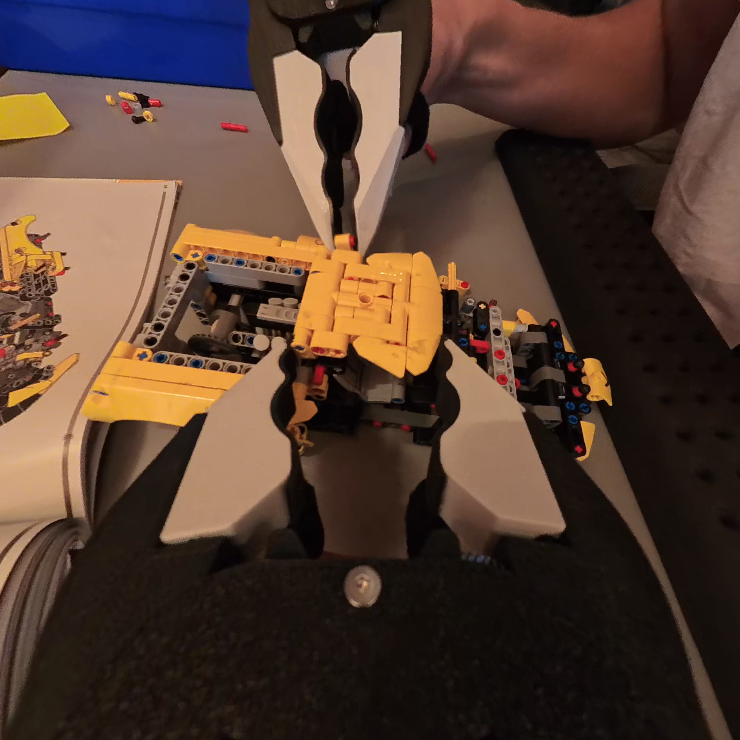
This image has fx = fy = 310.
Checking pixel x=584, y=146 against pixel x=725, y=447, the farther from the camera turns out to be pixel x=584, y=146.
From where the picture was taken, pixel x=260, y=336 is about 15.5 cm away.
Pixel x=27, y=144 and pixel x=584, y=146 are 51.1 cm apart.
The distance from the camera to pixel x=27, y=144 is 26.4 cm.
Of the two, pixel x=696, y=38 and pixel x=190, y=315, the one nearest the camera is pixel x=190, y=315.
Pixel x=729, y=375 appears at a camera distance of 19.4 cm.
